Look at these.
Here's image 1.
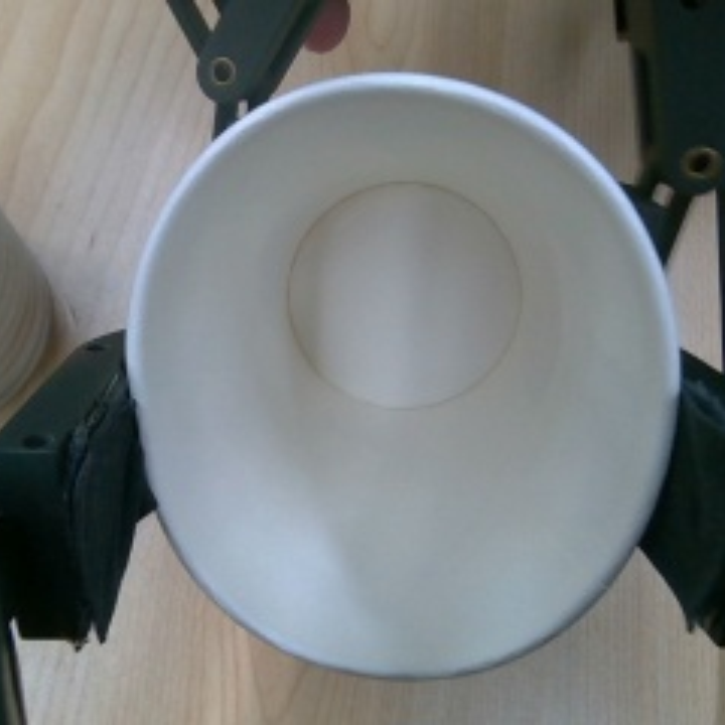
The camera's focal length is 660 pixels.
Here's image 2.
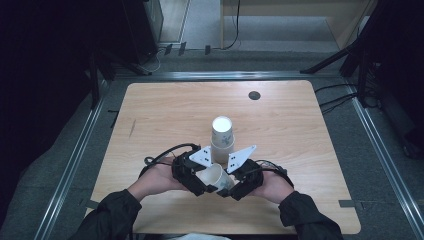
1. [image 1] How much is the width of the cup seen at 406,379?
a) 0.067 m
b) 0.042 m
a
